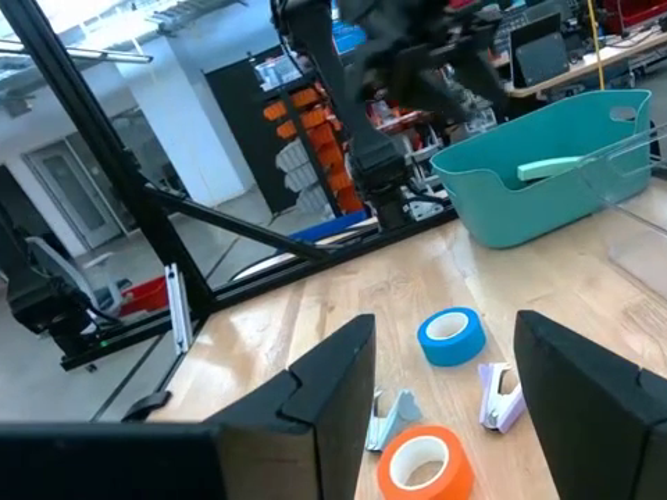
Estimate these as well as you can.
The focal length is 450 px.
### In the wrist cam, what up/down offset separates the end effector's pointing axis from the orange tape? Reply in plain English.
For the arm to point straight at the orange tape, its up/down shift in the gripper's own frame is 18.4 centimetres down.

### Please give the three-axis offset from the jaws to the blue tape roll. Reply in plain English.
Along the gripper's own axes, the blue tape roll is offset from the fingertips by 3.7 centimetres right, 17.9 centimetres down and 30.1 centimetres forward.

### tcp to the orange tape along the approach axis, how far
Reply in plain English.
The forward offset of the orange tape from the gripper's fingertips along the approach axis is 15.7 centimetres.

